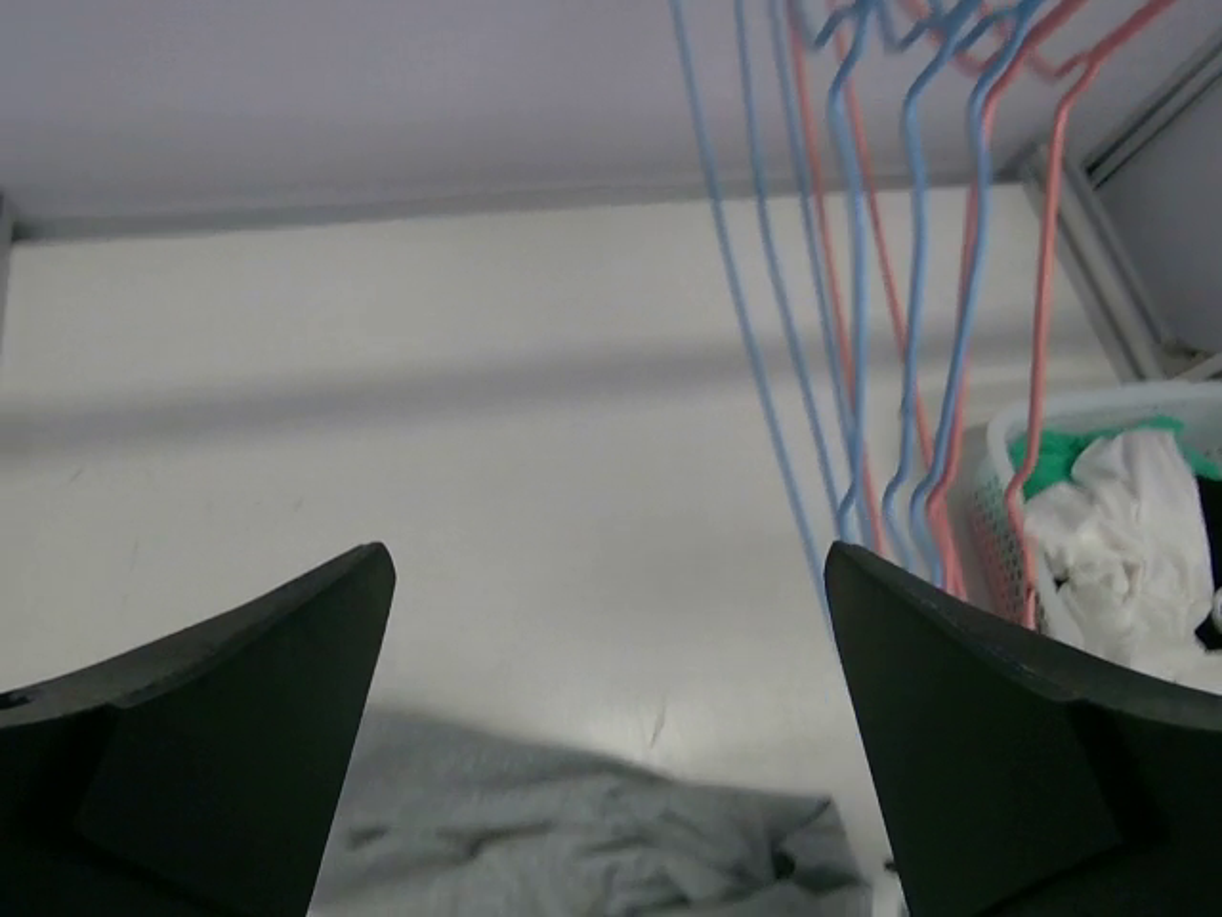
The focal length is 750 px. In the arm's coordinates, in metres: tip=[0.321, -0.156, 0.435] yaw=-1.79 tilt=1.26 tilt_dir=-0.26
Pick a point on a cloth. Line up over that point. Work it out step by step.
Cloth: pixel (464, 822)
Where the gripper would land: (530, 704)
Offset right in the picture ~ -0.040 m
Offset up in the picture ~ -0.077 m
Picture right, in the arm's axes = (cos(yaw), sin(yaw)) = (cos(-1.79), sin(-1.79)) = (-0.217, -0.976)
Picture up, in the arm's axes = (-sin(yaw), cos(yaw)) = (0.976, -0.217)
Move = offset right * picture right + offset up * picture up = -0.040 * (-0.217, -0.976) + (-0.077) * (0.976, -0.217) = (-0.066, 0.056) m
New position = tip + move = (0.321, -0.156) + (-0.066, 0.056) = (0.255, -0.100) m
Length of the move = sqrt((-0.066)**2 + 0.056**2) = 0.087 m
Lined up before the move (within 0.02 m)? 0.087 >= 0.02, so no
